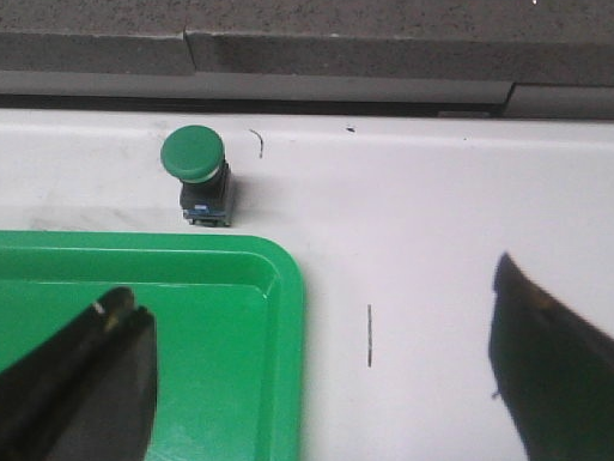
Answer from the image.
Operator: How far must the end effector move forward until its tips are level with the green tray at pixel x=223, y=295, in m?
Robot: about 0.229 m
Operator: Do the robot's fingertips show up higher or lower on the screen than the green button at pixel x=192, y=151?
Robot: lower
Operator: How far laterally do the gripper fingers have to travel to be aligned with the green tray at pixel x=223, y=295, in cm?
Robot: left 5.8 cm
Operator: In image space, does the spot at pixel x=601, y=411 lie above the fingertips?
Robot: no
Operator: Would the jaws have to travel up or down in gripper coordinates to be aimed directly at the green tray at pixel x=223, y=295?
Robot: down
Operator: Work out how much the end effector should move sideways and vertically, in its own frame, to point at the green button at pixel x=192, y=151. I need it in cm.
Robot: left 7.3 cm and down 4.5 cm
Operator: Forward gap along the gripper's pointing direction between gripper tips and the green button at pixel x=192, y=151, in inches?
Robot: about 9.2 in
